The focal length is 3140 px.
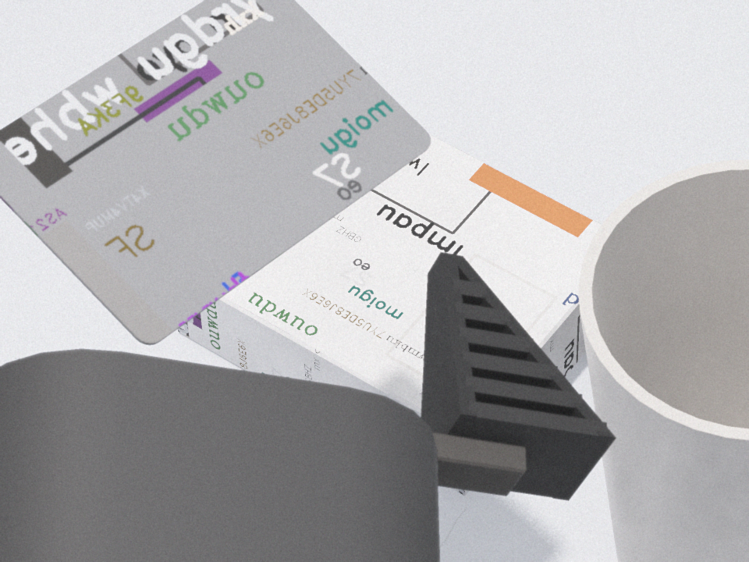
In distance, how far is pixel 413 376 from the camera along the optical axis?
31.11 inches

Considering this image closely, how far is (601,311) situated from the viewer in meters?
0.726

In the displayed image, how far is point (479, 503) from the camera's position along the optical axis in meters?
0.799

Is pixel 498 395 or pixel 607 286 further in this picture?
pixel 607 286

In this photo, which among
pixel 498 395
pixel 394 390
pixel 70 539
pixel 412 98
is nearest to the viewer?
pixel 70 539

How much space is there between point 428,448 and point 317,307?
0.219m

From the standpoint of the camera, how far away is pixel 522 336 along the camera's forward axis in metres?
0.620

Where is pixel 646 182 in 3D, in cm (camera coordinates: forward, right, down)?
(86.3, 7.5, -2.7)

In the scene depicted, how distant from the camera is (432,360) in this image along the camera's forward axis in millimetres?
624

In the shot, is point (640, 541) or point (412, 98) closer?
point (640, 541)

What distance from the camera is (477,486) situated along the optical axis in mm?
612

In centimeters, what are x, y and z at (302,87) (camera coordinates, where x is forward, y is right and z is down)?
(64.7, -1.5, -4.0)

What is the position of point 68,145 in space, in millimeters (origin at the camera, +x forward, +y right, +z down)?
(621, -61, -27)

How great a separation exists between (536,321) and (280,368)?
0.223 ft

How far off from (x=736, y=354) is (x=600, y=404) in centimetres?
6.8

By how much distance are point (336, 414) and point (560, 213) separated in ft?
0.840

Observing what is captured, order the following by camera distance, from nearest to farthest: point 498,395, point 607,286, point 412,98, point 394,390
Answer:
point 498,395
point 607,286
point 394,390
point 412,98

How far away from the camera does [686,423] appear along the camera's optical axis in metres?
0.686

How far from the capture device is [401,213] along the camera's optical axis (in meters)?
0.824

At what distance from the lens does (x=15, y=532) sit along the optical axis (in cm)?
55.0

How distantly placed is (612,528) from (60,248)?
0.711 ft

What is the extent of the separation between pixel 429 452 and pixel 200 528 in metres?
0.055
